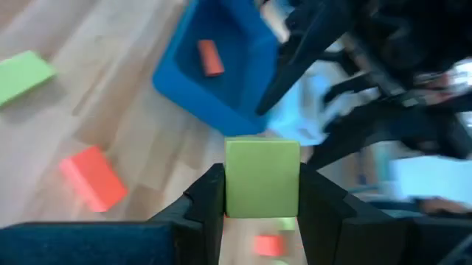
If someone behind the camera can't find the green block near (262, 158), should I say check to the right or left of the orange block near (85, 168)?
A) right
B) left
Answer: A
Which direction, as seen by the camera, would carry the green block near (262, 158) away from the orange block near (85, 168) rather than toward it: left or right?
A) left
B) right
Answer: B
Dragging both straight at the camera, does the orange block near (85, 168) reach it after the green block near (262, 158)?
A) yes
B) no
Answer: A
